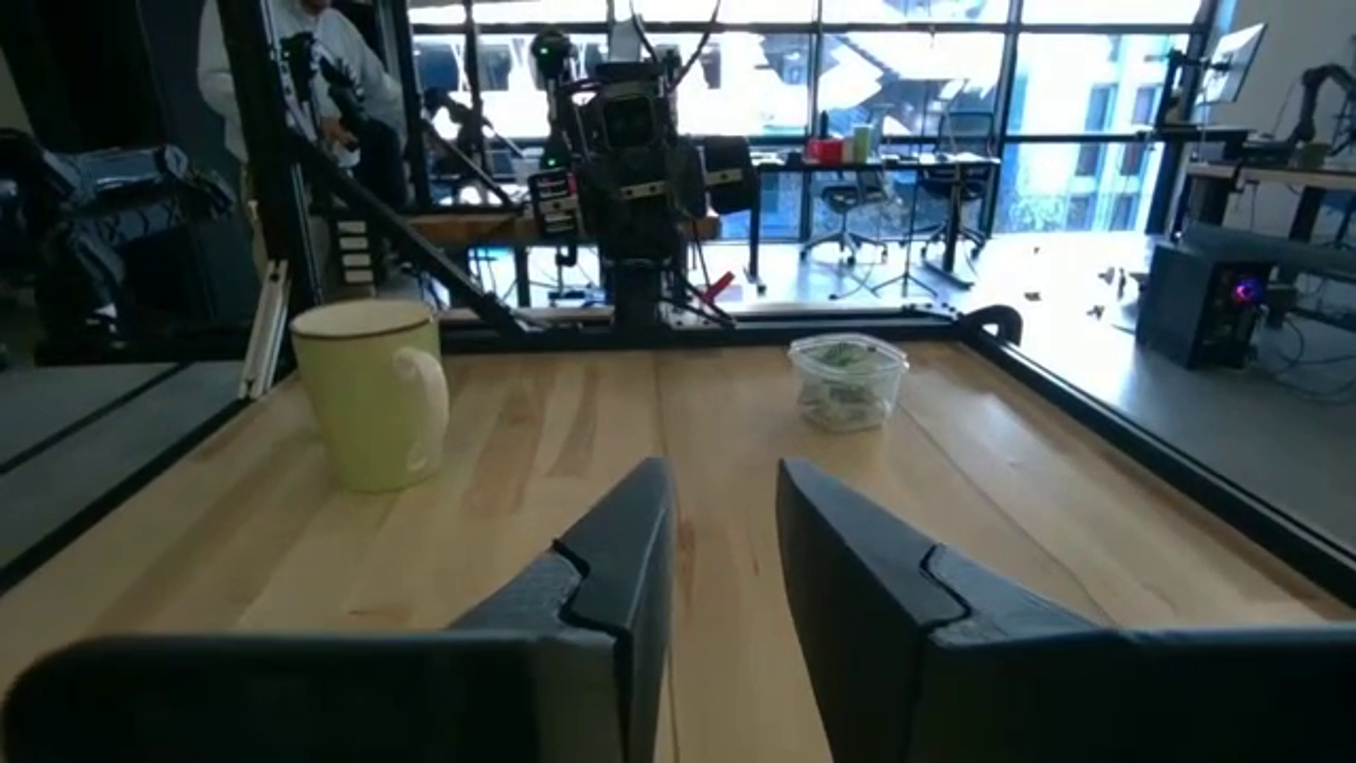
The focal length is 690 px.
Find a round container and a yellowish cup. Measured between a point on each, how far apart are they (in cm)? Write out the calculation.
Round container: pixel (848, 382), depth ≈ 53.9 cm
Yellowish cup: pixel (371, 393), depth ≈ 44.4 cm
Gap across the image ≈ 33.1 cm
Depth gap = 53.9 - 44.4 = 9.5 cm
Distance = sqrt(gap across the image^2 + depth gap^2) = sqrt(33.1^2 + 9.5^2) = 34.4 cm
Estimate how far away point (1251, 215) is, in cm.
333.5
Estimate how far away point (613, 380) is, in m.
0.67
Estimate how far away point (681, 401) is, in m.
0.62
